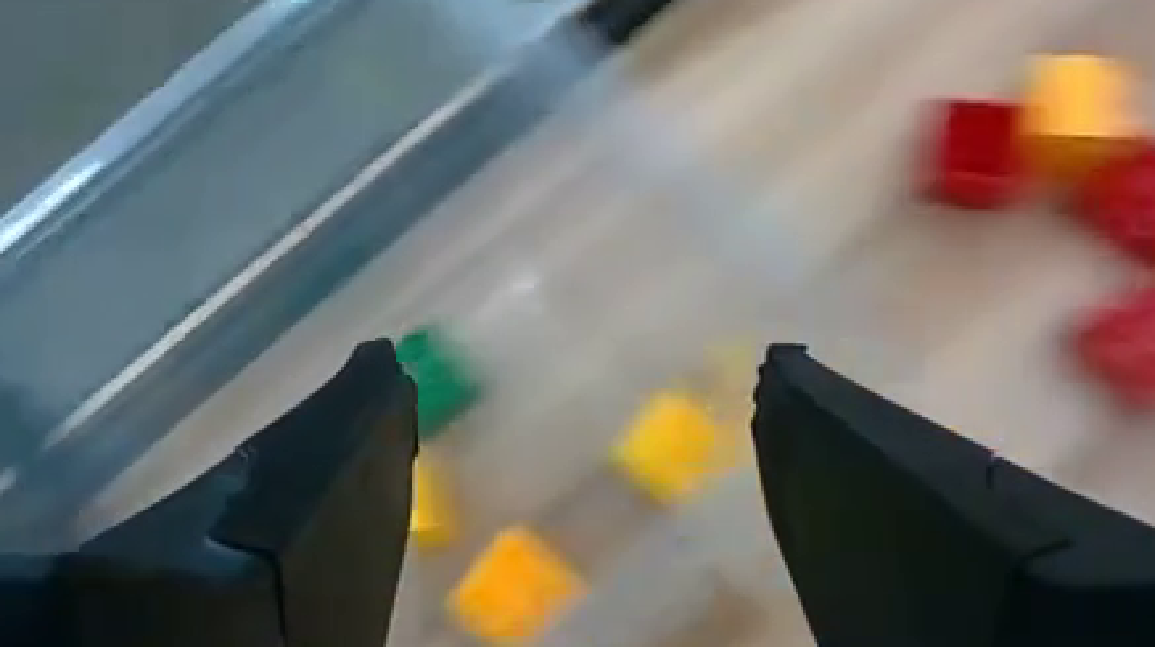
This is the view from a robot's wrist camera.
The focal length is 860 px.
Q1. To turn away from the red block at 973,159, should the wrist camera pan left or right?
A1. left

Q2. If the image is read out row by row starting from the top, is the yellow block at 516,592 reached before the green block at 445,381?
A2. no

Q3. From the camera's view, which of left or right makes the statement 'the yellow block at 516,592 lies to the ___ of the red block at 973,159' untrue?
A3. right

